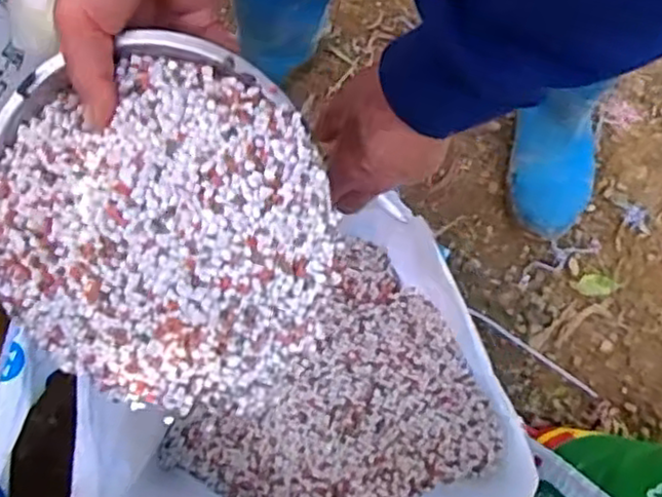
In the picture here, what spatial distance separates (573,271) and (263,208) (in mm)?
577

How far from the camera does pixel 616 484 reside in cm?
59.5

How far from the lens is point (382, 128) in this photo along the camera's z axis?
16.16 inches

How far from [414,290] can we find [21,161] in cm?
37.1

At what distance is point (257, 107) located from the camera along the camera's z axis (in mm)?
338

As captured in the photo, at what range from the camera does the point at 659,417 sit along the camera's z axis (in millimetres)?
766

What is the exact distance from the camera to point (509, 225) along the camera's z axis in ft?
2.746

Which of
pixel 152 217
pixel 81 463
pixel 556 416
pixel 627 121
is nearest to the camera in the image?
pixel 152 217

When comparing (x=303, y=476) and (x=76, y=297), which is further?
(x=303, y=476)

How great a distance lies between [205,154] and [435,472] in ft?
1.154

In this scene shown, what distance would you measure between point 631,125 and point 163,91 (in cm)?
71.3

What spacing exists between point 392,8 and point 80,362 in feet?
2.346

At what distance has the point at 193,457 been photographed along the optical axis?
2.023 feet

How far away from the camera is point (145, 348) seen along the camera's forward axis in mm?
347

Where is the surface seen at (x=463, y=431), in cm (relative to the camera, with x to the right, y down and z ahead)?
(10.8, 15.0, 58.6)

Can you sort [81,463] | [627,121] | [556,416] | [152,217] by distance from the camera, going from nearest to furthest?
1. [152,217]
2. [81,463]
3. [556,416]
4. [627,121]

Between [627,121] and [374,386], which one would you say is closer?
[374,386]

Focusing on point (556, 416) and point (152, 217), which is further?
point (556, 416)

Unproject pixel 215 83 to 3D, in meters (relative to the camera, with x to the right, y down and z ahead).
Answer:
(-0.058, -0.083, 0.340)

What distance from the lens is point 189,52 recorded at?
1.123ft

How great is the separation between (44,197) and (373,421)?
1.090 feet

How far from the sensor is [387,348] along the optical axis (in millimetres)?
596

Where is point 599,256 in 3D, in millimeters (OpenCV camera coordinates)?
(311, 8, 827)
